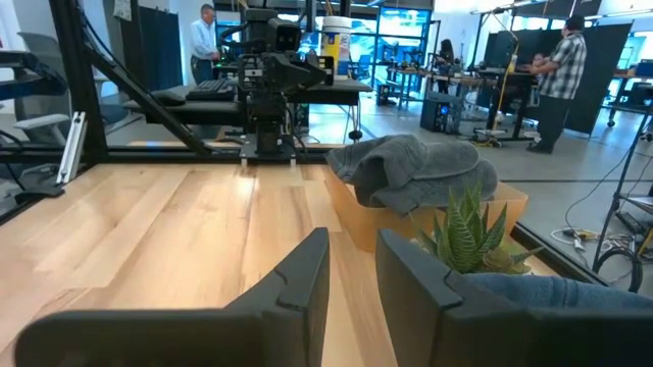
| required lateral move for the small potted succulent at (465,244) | Right. |
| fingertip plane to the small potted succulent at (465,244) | 15.0cm. |
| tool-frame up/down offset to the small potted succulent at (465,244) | 9.0cm down. |
